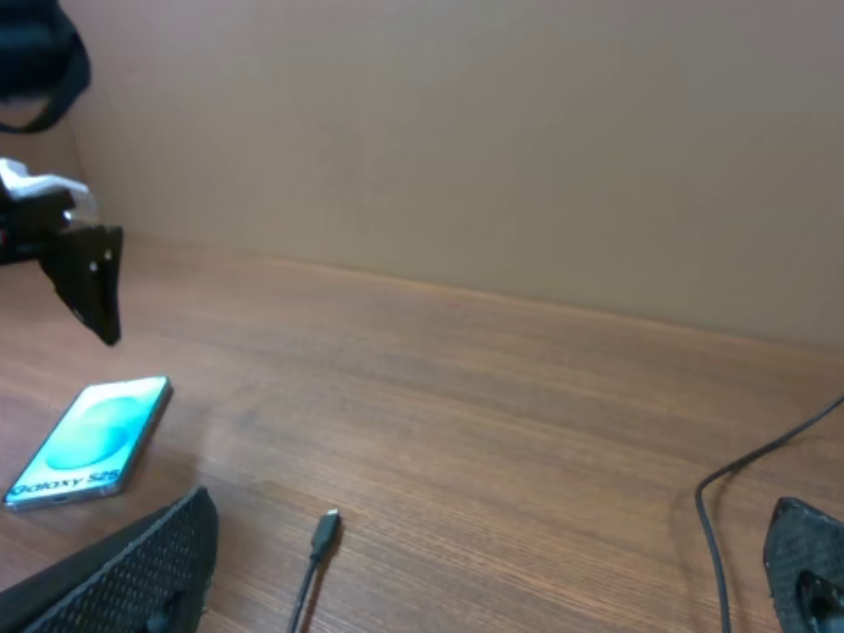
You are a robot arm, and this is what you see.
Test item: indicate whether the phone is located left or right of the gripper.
left
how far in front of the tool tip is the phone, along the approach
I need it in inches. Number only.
9.2
